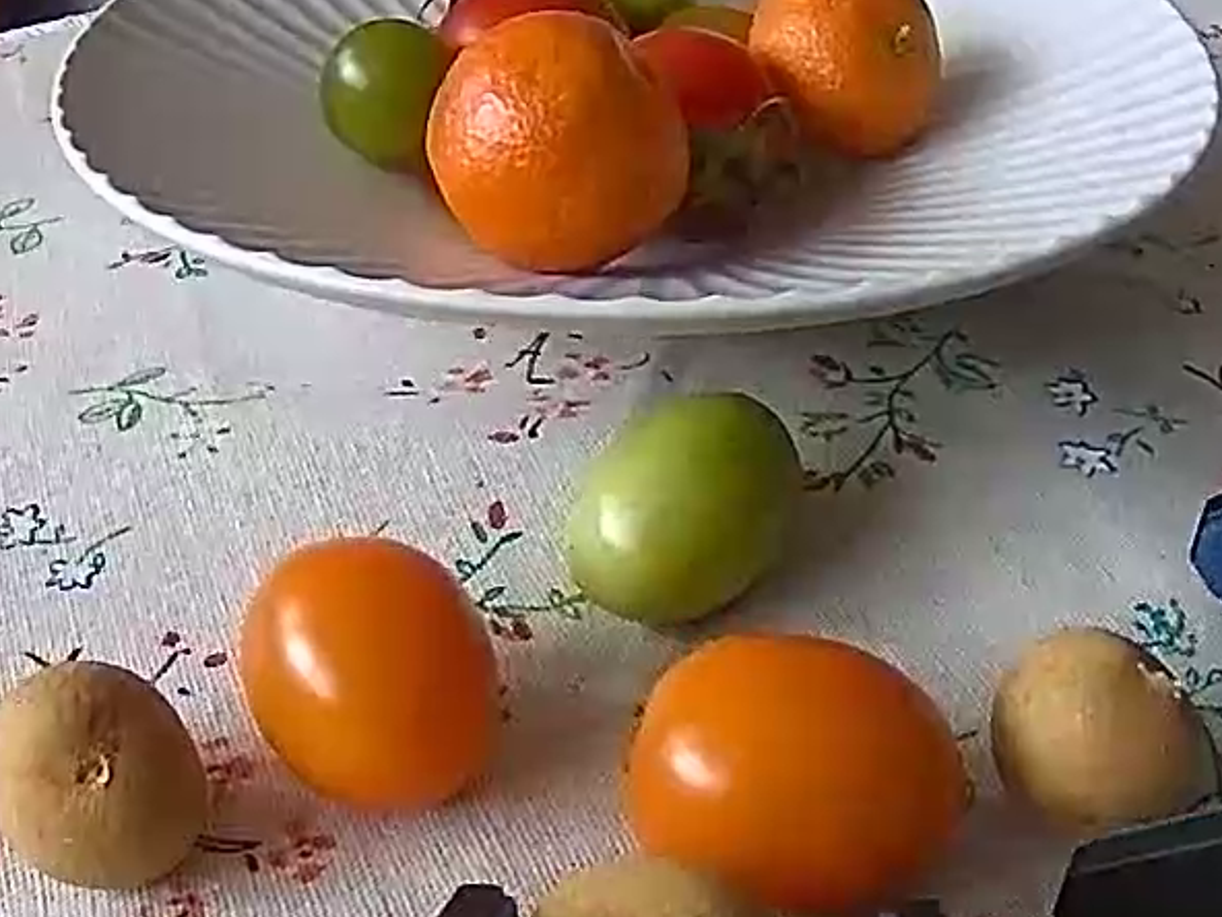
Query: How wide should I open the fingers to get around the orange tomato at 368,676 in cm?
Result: 3.0
